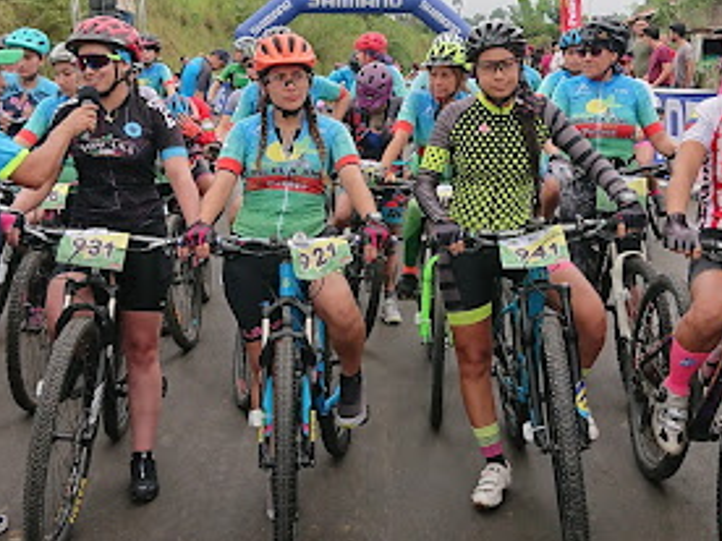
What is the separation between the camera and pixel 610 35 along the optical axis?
6031mm

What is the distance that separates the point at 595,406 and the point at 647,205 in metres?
1.45

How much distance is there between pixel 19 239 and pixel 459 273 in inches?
85.9

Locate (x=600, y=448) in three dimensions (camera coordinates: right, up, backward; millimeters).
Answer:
(1253, -921, -5015)

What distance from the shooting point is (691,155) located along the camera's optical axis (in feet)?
12.8

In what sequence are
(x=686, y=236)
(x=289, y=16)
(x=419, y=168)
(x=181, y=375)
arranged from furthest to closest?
(x=289, y=16), (x=181, y=375), (x=419, y=168), (x=686, y=236)

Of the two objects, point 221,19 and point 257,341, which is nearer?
point 257,341

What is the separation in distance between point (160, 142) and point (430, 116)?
2725 millimetres

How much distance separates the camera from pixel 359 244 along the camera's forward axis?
15.0 ft

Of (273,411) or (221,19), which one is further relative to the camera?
(221,19)

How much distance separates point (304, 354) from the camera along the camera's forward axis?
407 centimetres

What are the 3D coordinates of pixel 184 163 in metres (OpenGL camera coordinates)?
(-0.84, 0.52, -4.51)

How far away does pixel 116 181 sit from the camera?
4.60 metres

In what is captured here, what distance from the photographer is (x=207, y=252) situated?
401 centimetres

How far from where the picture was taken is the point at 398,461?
4.94m

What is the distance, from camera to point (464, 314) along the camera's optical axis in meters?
4.22

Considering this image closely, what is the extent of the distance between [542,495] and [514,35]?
213cm

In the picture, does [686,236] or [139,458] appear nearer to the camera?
[686,236]

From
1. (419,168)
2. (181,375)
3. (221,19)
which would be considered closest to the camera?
(419,168)

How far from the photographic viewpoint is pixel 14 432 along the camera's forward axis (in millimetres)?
5420

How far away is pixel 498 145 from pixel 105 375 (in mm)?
2212

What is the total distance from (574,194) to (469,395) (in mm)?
2087

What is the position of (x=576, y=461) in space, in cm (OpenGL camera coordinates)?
(80, -70, -354)
